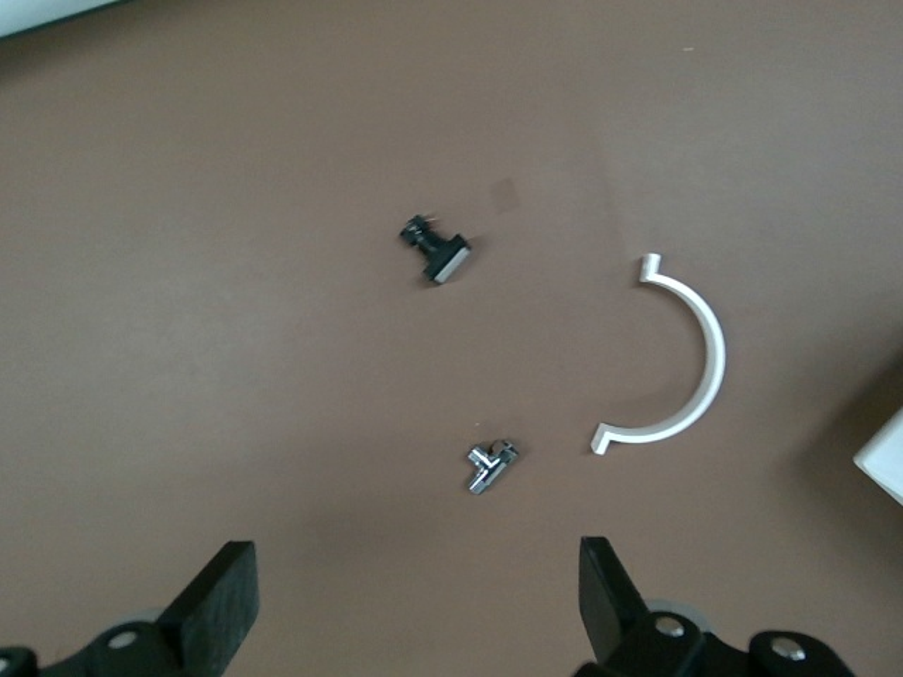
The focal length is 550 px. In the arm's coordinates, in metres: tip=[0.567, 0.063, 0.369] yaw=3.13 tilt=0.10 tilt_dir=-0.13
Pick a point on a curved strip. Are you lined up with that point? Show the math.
Curved strip: pixel (675, 423)
Going straight down, the gripper lands at: (483, 378)
Offset right in the picture ≈ 0.182 m
Offset up in the picture ≈ -0.044 m
Picture right, in the arm's axes = (cos(yaw), sin(yaw)) = (cos(3.13), sin(3.13)) = (-1.000, 0.012)
Picture up, in the arm's axes = (-sin(yaw), cos(yaw)) = (-0.012, -1.000)
Move = offset right × picture right + offset up × picture up = 0.182 × (-1.000, 0.012) + (-0.044) × (-0.012, -1.000) = (-0.181, 0.046) m
New position = tip + move = (0.567, 0.063) + (-0.181, 0.046) = (0.386, 0.109) m
Length of the move = √((-0.181)² + 0.046²) = 0.187 m
Lined up (within 0.02 m)? 0.187 ≥ 0.02, so no
